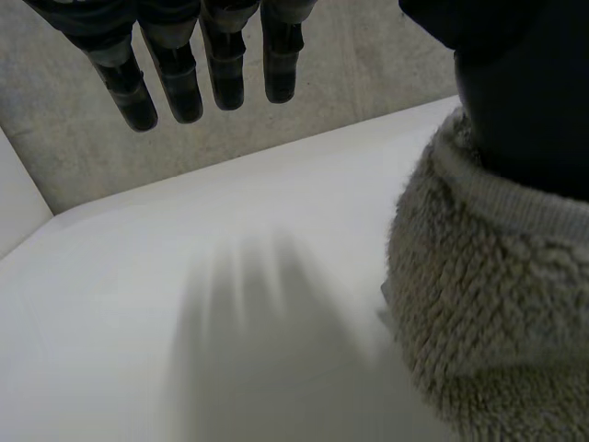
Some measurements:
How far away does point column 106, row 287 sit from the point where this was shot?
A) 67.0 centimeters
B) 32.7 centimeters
B) 32.7 centimeters
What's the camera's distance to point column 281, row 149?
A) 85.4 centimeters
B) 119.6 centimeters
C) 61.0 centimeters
C) 61.0 centimeters
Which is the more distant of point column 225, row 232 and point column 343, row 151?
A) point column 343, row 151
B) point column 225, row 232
A) point column 343, row 151
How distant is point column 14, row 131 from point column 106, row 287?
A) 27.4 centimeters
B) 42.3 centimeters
B) 42.3 centimeters
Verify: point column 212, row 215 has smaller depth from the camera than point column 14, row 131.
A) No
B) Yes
B) Yes
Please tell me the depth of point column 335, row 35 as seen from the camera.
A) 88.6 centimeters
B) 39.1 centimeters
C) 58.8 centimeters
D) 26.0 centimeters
C) 58.8 centimeters
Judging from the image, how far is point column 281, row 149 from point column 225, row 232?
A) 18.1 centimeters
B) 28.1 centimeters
B) 28.1 centimeters
